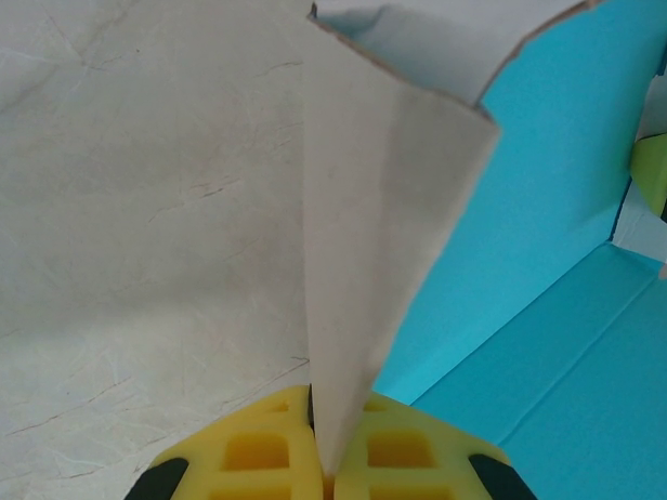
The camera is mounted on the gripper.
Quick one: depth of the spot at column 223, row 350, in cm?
About 16.9 centimetres.
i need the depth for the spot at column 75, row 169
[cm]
About 16.0 centimetres.
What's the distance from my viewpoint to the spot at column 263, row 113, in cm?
About 18.2 centimetres.
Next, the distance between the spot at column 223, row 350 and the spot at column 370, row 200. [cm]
About 13.2 centimetres.
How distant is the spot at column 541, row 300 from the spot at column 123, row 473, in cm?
About 19.3 centimetres.
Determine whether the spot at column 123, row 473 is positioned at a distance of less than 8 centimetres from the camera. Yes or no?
No.
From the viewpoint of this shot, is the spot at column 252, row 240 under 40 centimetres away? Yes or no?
Yes.
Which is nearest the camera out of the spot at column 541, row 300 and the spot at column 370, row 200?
The spot at column 370, row 200.
